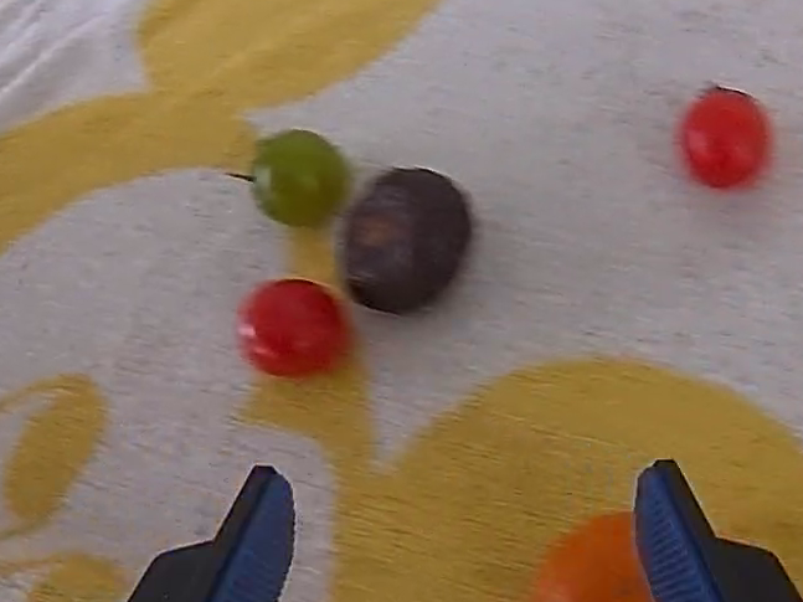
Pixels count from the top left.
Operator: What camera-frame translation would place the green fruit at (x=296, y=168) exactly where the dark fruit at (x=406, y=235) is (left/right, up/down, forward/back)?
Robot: Right 3.5 centimeters, down 2.2 centimeters and back 2.5 centimeters.
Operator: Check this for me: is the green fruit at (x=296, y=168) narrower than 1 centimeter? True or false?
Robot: False.
